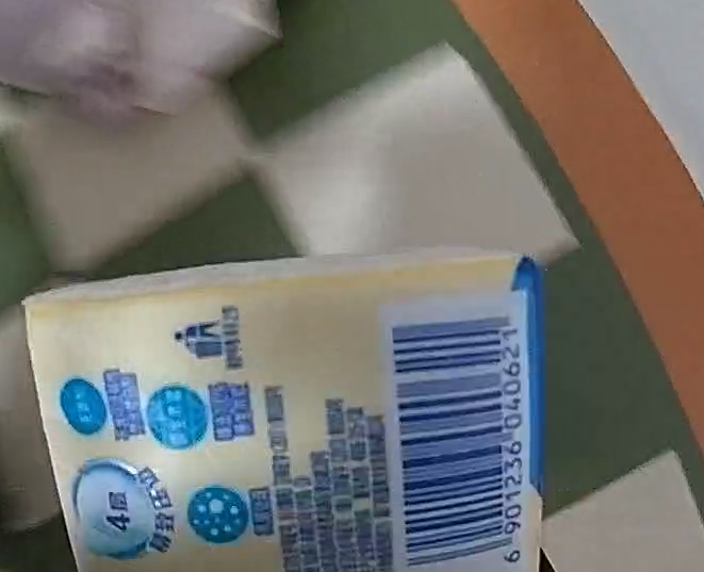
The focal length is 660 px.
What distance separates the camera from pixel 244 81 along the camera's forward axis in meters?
0.217

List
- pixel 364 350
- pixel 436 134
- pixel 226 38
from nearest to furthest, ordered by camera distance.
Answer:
pixel 364 350
pixel 226 38
pixel 436 134

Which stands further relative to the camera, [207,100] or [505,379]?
[207,100]

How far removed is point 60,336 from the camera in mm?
78

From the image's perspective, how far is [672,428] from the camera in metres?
0.191

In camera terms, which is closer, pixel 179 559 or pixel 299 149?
pixel 179 559

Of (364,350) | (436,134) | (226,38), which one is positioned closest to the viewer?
(364,350)

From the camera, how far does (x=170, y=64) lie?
196 mm

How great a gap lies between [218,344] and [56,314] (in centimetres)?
2.2

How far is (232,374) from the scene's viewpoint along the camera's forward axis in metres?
0.078

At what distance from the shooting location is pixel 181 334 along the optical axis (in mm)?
77

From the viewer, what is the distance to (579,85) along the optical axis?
203 millimetres

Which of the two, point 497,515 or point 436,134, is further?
point 436,134

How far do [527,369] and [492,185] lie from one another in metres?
0.133

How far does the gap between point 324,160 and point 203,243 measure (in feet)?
0.158

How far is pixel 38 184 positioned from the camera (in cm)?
22.7

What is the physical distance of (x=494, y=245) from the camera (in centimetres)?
20.3

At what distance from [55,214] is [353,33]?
0.124 m

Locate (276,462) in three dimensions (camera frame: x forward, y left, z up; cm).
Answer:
(7.8, 0.9, -2.2)

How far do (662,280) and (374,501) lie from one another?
154 mm

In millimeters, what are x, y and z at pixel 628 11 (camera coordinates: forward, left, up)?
(203, -97, 98)

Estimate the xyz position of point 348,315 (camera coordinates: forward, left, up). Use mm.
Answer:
(78, 0, -4)
